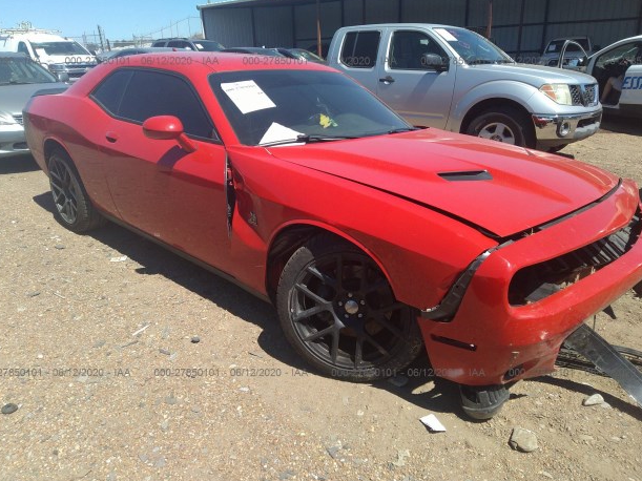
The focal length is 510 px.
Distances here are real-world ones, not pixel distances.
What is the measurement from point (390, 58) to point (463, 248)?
6.03 metres

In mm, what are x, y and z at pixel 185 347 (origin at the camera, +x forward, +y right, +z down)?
(2929, -783, 616)

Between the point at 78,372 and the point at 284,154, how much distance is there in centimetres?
160

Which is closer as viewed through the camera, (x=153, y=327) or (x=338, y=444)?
(x=338, y=444)

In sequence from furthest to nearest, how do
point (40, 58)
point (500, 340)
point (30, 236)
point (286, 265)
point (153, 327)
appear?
point (40, 58), point (30, 236), point (153, 327), point (286, 265), point (500, 340)

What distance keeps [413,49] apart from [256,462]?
6.40m

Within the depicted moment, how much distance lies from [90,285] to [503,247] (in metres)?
3.02

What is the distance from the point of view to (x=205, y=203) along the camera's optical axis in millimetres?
2968

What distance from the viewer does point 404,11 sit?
24721mm

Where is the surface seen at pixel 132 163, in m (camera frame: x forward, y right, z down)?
(3.47, -1.28, -0.53)

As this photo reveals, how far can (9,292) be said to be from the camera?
3.65m

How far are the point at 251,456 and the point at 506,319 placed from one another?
3.92 feet

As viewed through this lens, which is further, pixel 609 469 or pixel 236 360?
pixel 236 360

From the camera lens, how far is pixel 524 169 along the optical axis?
101 inches

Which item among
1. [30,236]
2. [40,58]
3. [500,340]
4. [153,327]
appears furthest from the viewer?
[40,58]

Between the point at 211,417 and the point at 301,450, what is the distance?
474 millimetres

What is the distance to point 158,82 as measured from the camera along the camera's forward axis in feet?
11.6

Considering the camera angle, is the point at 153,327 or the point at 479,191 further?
the point at 153,327

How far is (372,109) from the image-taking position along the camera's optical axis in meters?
3.61

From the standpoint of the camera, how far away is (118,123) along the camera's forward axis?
12.2 ft

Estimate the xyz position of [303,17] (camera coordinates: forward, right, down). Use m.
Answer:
(29.24, -1.02, -12.83)

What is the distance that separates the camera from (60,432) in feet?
7.53

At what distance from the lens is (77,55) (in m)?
17.2
